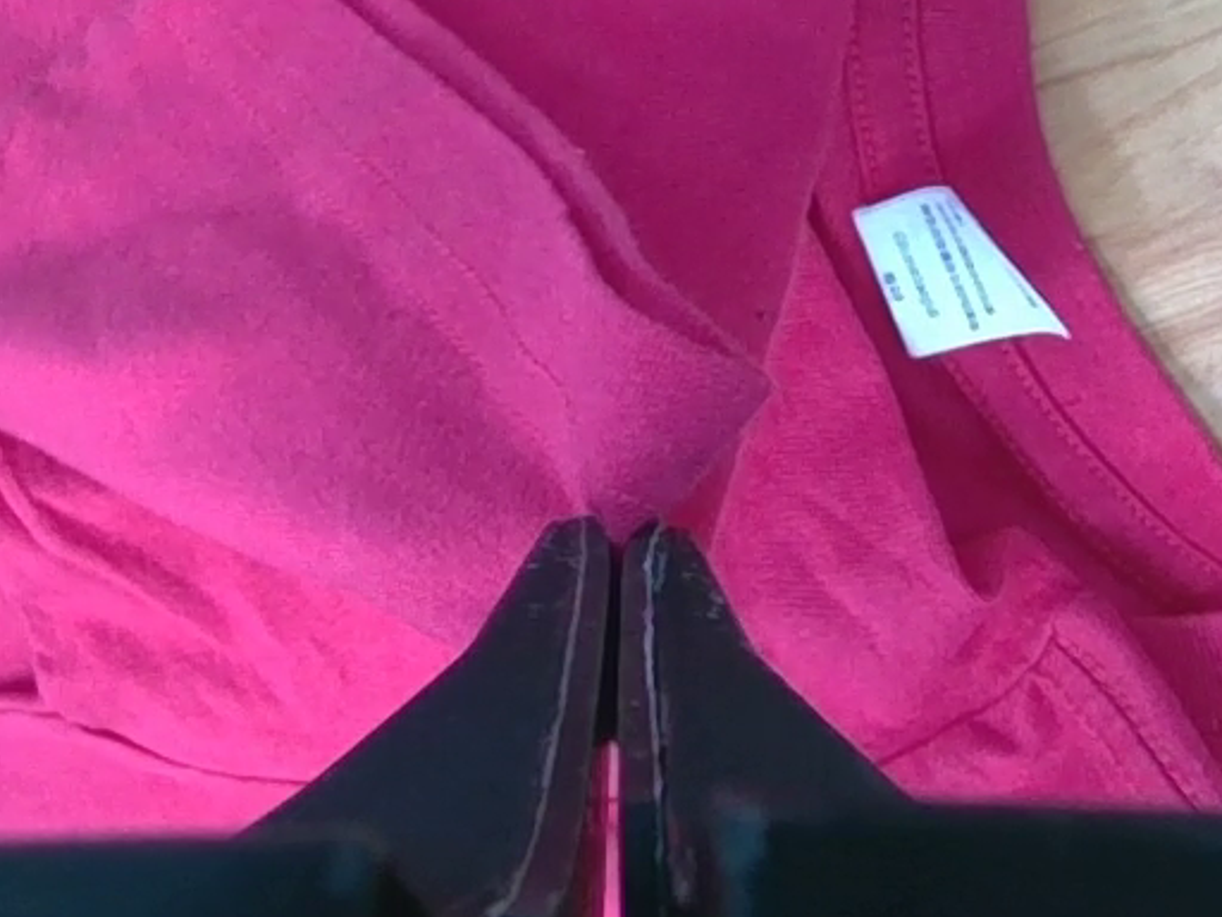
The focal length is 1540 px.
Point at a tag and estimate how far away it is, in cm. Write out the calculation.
Pixel: (960, 275)
Opposite edges: (924, 186), (986, 342)
Apparent size = √((986 − 924)² + (342 − 186)²) = 168 px
Physical size ≈ 2.5 cm
Distance = focal length × physical size ÷ apparent size = 1540 × 2.5 ÷ 168 = 22.9 cm
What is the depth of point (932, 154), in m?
0.230
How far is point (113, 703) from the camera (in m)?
0.316
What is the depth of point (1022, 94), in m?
0.227
